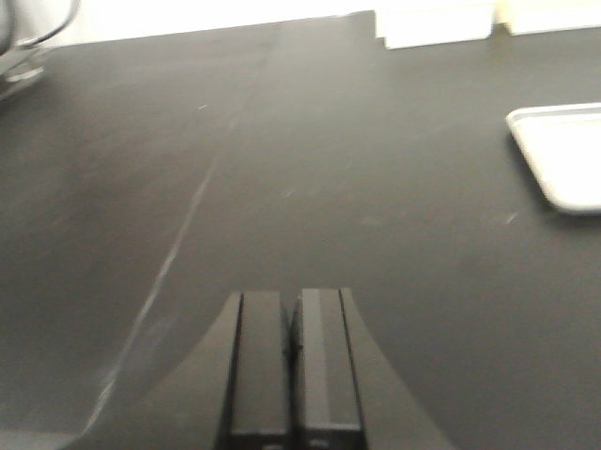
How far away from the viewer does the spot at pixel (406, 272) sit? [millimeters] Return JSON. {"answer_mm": 296}
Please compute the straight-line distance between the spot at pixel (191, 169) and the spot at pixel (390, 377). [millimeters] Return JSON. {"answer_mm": 388}
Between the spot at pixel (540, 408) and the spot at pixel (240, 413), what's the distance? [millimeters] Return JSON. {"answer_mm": 195}
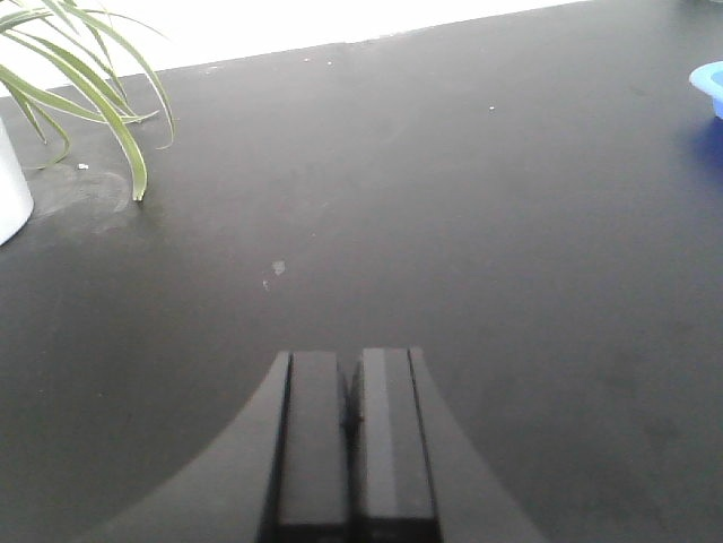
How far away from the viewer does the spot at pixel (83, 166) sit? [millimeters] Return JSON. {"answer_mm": 559}
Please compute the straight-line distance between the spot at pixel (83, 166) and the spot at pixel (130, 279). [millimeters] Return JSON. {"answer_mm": 231}
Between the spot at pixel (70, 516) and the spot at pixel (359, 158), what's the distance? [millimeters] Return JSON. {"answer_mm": 334}
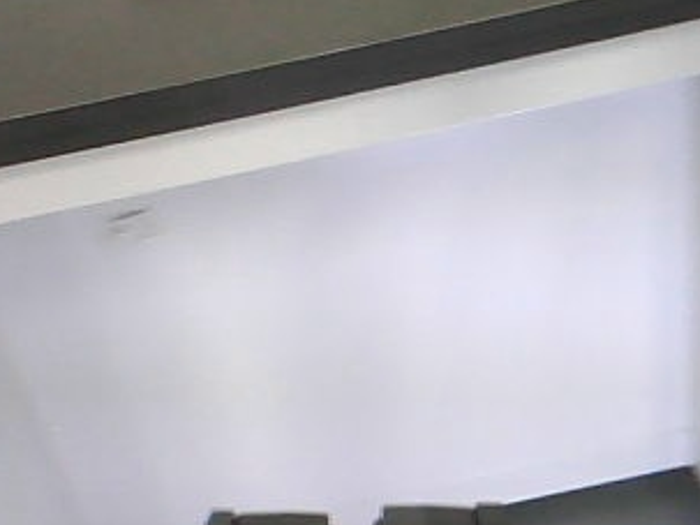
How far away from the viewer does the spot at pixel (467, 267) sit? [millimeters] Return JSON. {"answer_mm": 1082}
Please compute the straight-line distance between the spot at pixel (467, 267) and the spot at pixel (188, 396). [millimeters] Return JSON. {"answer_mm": 299}
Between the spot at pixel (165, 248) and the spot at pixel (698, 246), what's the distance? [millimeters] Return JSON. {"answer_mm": 491}
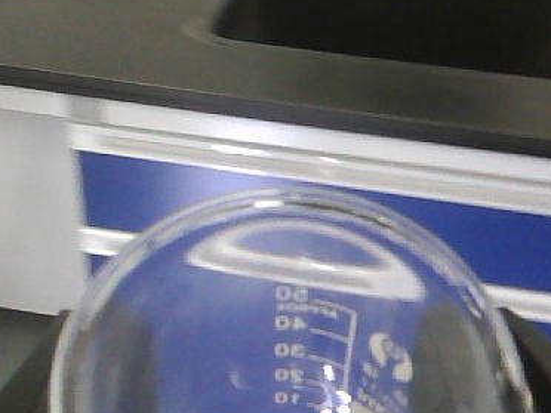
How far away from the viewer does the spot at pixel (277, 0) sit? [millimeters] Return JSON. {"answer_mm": 1182}
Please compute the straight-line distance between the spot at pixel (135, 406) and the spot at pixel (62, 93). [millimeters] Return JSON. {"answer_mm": 726}
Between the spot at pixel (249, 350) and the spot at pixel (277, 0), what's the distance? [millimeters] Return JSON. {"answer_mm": 1119}
